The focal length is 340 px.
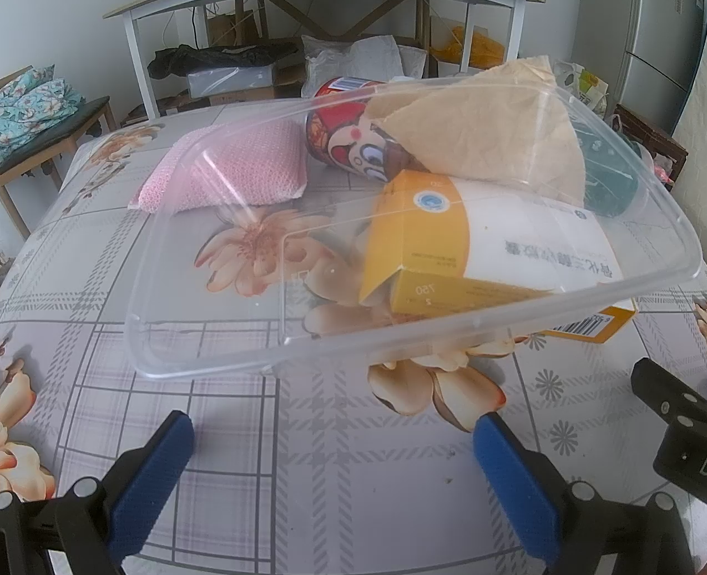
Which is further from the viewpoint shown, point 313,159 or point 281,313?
point 313,159

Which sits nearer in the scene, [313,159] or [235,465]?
[235,465]

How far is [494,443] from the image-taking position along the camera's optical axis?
89mm

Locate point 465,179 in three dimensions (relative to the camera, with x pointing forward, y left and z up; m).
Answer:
(0.159, -0.056, 0.055)

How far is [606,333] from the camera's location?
132 millimetres

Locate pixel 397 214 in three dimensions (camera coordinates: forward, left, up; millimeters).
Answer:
(146, -19, 32)

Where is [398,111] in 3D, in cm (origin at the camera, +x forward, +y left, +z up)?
(12.9, -2.0, 7.4)

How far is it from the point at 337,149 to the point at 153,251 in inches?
4.81

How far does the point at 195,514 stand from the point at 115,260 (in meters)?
0.15

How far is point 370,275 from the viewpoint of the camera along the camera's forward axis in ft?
0.48

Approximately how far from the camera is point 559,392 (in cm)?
12.1

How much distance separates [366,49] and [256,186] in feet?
4.41

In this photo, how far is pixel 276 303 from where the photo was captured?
0.15 metres

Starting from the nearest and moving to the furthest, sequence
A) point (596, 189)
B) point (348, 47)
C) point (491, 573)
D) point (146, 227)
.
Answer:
point (491, 573) < point (146, 227) < point (596, 189) < point (348, 47)

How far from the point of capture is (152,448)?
0.07 meters

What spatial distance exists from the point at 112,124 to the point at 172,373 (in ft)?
4.39

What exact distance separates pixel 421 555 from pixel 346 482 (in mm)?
37

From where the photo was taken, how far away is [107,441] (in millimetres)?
99

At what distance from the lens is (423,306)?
0.446ft

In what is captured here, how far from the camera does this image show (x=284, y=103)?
321 millimetres

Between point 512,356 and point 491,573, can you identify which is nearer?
point 491,573

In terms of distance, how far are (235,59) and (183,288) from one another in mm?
1063

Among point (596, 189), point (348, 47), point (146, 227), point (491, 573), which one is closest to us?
point (491, 573)
